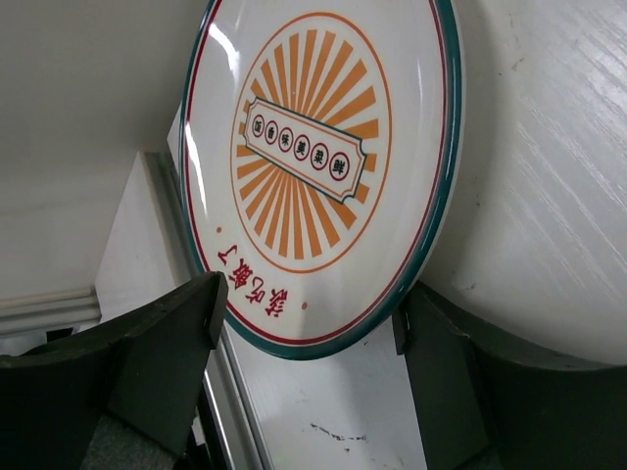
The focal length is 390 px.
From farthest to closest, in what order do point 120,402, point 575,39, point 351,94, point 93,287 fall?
point 93,287 → point 351,94 → point 575,39 → point 120,402

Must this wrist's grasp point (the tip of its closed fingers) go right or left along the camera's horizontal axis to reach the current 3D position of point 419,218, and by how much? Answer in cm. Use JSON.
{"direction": "right", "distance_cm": 3.8}

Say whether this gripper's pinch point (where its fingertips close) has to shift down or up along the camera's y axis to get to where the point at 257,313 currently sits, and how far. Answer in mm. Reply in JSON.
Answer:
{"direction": "down", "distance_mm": 24}

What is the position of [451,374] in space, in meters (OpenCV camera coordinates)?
(0.030, 0.033, 0.088)

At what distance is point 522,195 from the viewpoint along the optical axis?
116 mm

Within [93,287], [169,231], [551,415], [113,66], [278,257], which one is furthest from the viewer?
[93,287]

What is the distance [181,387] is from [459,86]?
119 millimetres

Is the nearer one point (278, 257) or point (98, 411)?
point (98, 411)

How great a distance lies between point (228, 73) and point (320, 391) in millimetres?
187

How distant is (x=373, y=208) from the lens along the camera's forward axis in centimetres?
15.0

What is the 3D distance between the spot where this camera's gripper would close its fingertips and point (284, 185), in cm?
6.4

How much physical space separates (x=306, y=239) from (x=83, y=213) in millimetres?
345

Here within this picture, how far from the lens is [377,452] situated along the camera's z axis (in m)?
0.164

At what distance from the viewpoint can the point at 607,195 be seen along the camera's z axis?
0.328 feet

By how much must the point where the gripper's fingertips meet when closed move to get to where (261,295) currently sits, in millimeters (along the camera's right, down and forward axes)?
(-27, 15, 56)

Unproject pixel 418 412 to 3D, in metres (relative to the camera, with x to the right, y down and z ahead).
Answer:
(0.030, 0.056, 0.118)

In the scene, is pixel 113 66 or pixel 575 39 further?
pixel 113 66

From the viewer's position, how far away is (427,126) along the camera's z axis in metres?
0.127

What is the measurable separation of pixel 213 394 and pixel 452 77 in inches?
9.67

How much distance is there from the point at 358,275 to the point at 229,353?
0.149 m

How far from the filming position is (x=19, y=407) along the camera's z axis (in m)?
0.053

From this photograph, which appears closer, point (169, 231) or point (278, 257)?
point (278, 257)

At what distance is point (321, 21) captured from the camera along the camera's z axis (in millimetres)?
170

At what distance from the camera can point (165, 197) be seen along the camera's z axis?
13.68 inches

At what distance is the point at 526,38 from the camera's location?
0.371ft

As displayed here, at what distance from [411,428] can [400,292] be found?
6.1 centimetres

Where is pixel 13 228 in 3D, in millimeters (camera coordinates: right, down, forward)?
(-318, -4, 390)
